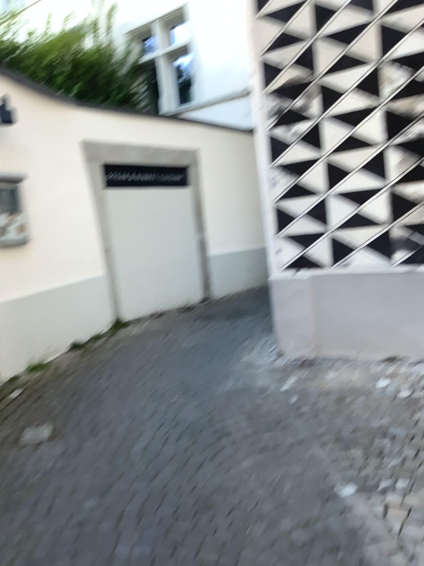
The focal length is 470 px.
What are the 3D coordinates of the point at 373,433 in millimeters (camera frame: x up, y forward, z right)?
(-805, 2439, 835)

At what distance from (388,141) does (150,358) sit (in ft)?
8.03

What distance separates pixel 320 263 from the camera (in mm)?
3557

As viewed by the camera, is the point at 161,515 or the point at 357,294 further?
the point at 357,294

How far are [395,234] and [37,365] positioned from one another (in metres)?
2.99

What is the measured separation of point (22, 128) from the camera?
4.16m

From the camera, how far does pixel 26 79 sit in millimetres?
4461

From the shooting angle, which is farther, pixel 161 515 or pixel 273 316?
pixel 273 316

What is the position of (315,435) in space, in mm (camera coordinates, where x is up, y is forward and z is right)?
(-843, 2518, 557)

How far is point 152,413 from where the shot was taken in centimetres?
290

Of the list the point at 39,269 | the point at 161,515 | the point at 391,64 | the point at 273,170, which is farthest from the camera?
the point at 39,269

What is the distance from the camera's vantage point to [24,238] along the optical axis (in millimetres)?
4023

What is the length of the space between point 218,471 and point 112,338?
2643 mm

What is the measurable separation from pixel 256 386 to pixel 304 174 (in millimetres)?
1572

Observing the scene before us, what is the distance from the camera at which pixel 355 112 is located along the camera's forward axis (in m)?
3.21

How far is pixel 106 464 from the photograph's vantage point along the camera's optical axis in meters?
2.37

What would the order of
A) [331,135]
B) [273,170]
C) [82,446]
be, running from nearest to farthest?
[82,446], [331,135], [273,170]

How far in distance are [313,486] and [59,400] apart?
6.02 ft

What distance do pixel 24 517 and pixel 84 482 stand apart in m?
0.30

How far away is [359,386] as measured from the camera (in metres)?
2.96

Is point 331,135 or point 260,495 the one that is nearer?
point 260,495

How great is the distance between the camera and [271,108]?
3.55 m

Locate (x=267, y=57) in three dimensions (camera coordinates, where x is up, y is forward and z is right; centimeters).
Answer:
(161, 349, 41)
